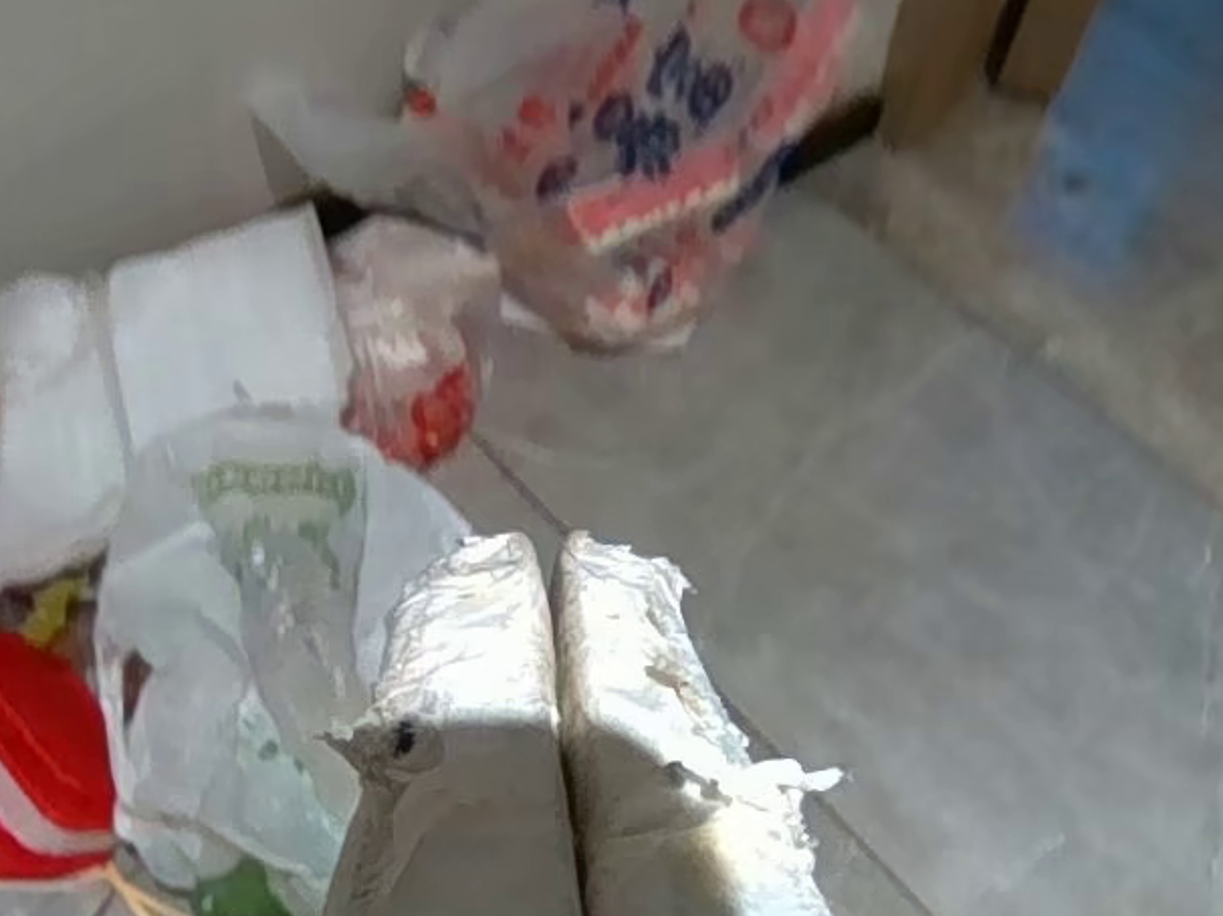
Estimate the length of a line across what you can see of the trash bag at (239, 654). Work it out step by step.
Physical size ≈ 25.9 cm
Edges: (154, 873), (329, 424)
Size in the image = √((329 - 154)² + (873 - 424)²) = 482 px
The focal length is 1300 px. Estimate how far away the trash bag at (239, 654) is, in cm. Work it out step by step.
Distance from the camera = focal length · physical size / size in the image = 1300 · 25.9 / 482 = 69.9 cm
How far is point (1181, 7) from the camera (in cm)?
119.5
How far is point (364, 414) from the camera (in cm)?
85.9
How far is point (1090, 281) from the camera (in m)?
1.010
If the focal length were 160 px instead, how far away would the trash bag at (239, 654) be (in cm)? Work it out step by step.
Distance from the camera = focal length · physical size / size in the image = 160 · 25.9 / 482 = 8.6 cm
